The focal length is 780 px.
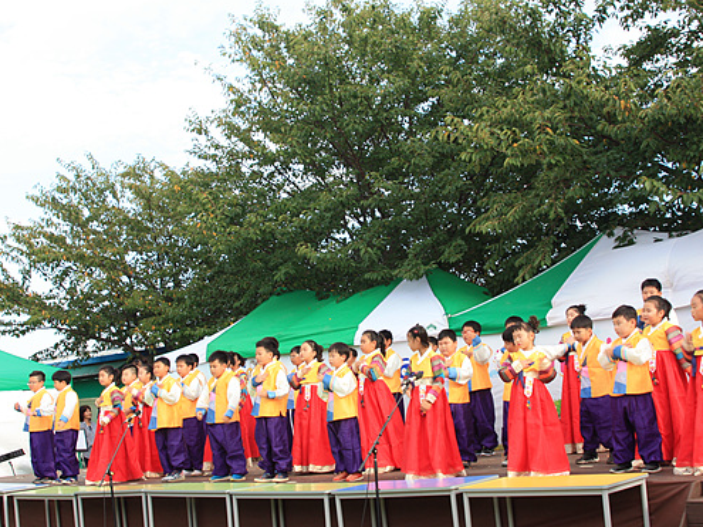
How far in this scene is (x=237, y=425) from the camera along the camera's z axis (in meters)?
8.83

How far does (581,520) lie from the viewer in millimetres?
5118

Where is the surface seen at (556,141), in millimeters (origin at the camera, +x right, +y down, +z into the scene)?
(2563, -1531, 9779)

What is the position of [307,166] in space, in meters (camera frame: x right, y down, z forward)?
(-0.80, -1.75, 14.19)

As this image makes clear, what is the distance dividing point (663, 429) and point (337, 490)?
8.92 feet

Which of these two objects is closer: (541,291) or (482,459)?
(482,459)

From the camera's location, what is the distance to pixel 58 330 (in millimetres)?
17095

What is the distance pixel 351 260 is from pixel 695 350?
7776 millimetres

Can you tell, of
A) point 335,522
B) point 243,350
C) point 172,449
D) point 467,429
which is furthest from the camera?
point 243,350

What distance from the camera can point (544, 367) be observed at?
6.42m

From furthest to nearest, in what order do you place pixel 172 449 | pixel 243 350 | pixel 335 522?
pixel 243 350 > pixel 172 449 > pixel 335 522

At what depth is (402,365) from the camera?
789cm

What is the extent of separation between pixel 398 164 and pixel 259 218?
2629 millimetres

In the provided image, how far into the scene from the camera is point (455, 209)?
43.0ft

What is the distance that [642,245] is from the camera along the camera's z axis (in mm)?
10411

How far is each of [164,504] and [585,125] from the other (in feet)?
23.0

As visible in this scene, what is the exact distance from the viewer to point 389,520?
608cm

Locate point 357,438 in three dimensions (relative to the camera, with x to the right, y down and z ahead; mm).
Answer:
(58, 1782, 7991)

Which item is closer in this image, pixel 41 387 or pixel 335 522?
pixel 335 522

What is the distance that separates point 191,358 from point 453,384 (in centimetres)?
363

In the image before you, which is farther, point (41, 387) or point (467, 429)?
point (41, 387)

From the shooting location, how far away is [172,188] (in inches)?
616

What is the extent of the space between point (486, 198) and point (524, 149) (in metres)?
1.58
